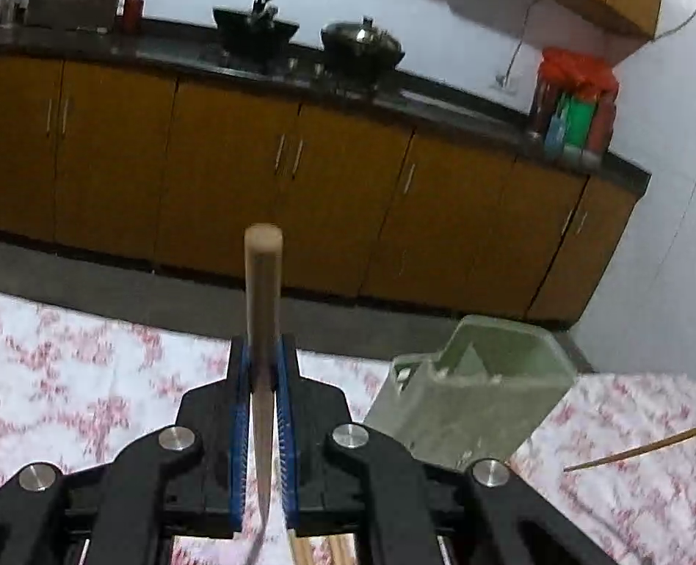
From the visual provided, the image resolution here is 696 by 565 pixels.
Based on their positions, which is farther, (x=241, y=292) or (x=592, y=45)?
(x=592, y=45)

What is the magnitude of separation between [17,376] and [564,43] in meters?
2.46

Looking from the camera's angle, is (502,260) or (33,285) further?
(502,260)

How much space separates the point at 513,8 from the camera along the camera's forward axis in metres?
1.75

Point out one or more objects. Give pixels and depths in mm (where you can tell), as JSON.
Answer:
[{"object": "pale green utensil holder", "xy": [474, 398], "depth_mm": 278}, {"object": "wooden-handled metal utensil", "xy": [263, 273]}, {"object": "thin stick", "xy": [691, 434]}]

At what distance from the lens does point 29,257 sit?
4.436 feet

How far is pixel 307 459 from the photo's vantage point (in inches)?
2.98

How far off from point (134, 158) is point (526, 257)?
1520mm

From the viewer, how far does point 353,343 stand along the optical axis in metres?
1.58

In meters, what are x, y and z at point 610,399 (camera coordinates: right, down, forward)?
(0.388, 0.175, 0.565)

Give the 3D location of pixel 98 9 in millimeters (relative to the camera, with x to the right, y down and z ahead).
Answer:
(-970, -1100, 1378)

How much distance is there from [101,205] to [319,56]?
3.453ft

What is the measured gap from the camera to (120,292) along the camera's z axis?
1398 mm

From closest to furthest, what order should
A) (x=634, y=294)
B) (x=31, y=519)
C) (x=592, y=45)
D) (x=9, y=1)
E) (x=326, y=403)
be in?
1. (x=31, y=519)
2. (x=326, y=403)
3. (x=9, y=1)
4. (x=634, y=294)
5. (x=592, y=45)

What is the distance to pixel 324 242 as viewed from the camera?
1570mm

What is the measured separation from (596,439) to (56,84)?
1.57 m

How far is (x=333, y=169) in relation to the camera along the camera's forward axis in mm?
1431

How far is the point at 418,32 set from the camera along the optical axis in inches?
68.84
